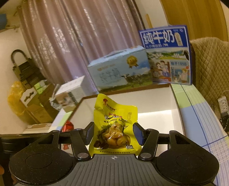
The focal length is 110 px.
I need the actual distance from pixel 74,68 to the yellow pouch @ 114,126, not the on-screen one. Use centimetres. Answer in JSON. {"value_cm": 157.1}
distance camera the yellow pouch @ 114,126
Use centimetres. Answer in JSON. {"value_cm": 14.2}
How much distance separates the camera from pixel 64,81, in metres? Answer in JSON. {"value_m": 1.626}
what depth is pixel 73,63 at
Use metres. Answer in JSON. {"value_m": 1.454}
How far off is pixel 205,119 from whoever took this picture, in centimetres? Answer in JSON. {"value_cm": 26.7}
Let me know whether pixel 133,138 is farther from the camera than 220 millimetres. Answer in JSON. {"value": false}
